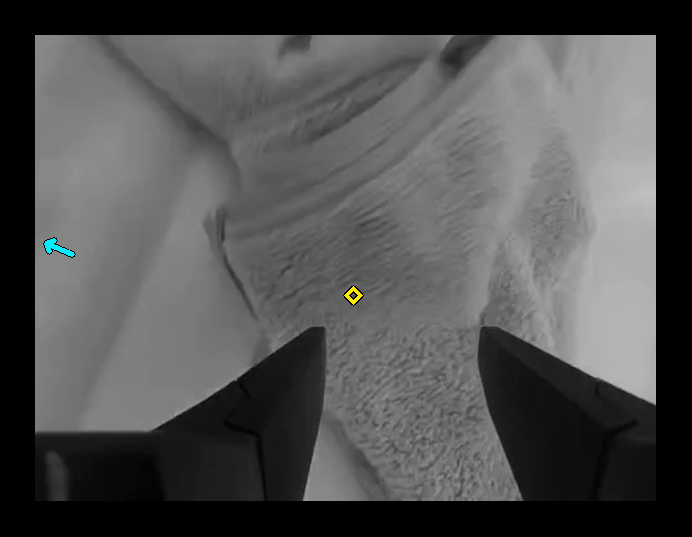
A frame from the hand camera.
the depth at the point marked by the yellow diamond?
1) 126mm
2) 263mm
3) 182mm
1
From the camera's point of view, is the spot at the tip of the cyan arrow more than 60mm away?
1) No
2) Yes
2
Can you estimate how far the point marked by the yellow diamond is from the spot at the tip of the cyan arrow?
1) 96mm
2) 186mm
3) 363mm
1
